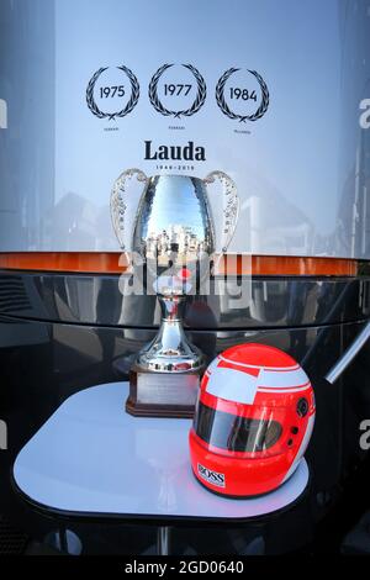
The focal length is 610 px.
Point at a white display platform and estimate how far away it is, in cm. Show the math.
Position in the image: (127, 464)
Edges: (26, 444), (292, 501)
Span in the image = √((292 − 26)² + (501 − 444)²) = 272 px
Actual span ≈ 49.9 cm
Distance = focal length × actual span ÷ span in the image = 610 × 49.9 ÷ 272 = 111.9 cm
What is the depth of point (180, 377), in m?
1.351
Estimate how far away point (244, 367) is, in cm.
106.9
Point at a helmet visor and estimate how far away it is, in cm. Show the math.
Position in the image: (237, 430)
Edges: (194, 423), (280, 436)
Span in the image = √((280 − 194)² + (436 − 423)²) = 87 px
Actual span ≈ 14.7 cm
Distance = focal length × actual span ÷ span in the image = 610 × 14.7 ÷ 87 = 103.1 cm
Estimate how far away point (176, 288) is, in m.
1.421
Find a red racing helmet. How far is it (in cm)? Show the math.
Position in the image: (250, 421)
Edges: (230, 495), (271, 347)
Span in the image = √((271 − 230)² + (495 − 347)²) = 154 px
Actual span ≈ 26.1 cm
Distance = focal length × actual span ÷ span in the image = 610 × 26.1 ÷ 154 = 103.4 cm
